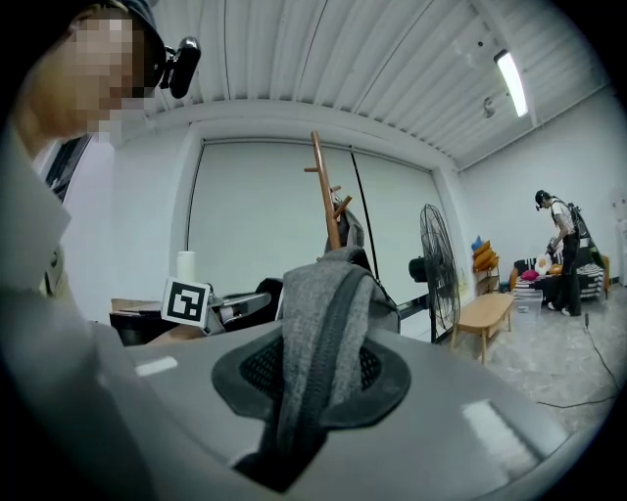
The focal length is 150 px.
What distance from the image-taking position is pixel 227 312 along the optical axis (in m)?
0.217

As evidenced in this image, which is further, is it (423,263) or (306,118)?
(306,118)

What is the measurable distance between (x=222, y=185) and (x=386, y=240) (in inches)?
69.58

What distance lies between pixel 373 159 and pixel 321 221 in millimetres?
1247

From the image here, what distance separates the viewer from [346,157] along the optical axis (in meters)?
1.610

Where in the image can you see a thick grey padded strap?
(318, 333)

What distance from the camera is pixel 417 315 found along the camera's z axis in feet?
5.227

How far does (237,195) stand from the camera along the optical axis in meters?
1.193

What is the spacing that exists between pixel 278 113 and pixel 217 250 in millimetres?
1451

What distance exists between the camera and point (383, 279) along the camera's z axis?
1.486 metres

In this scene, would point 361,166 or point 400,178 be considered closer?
point 361,166

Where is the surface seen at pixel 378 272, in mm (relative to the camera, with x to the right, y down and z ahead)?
(669, 271, 1482)

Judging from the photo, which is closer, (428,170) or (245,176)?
(245,176)

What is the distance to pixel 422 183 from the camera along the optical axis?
2002 mm

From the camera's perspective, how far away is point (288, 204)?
1.311m

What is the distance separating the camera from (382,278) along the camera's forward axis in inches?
58.44

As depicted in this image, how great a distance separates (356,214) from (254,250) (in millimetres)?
1060

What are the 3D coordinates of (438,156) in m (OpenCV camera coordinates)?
(2.192, -1.626, 1.927)
